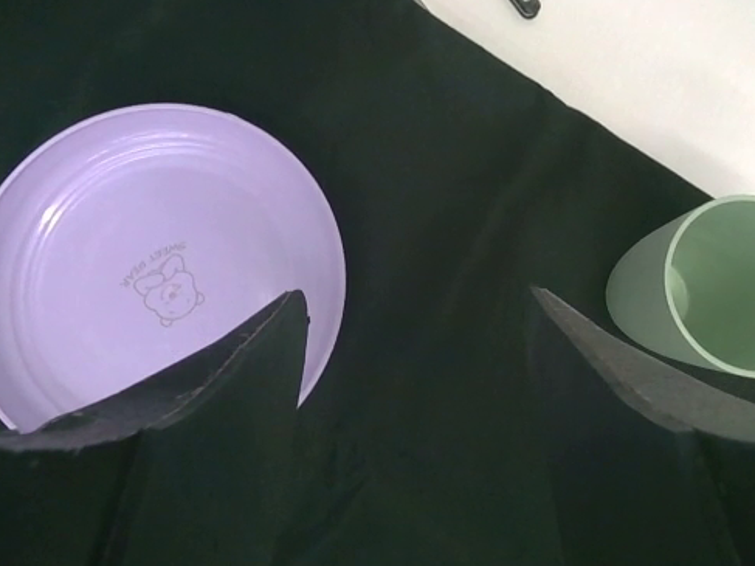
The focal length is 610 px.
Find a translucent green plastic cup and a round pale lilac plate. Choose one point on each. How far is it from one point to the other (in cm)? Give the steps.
Translucent green plastic cup: at (729, 289), depth ≈ 32.4 cm
Round pale lilac plate: at (154, 225), depth ≈ 34.1 cm
Gap across the image ≈ 31.9 cm
Depth gap = 34.1 - 32.4 = 1.7 cm
Straight-line distance = √(gap across the image² + depth gap²) = √(31.9² + 1.7²) = 31.9 cm
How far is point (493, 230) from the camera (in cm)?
35.4
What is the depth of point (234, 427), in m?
0.093
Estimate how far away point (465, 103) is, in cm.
36.7
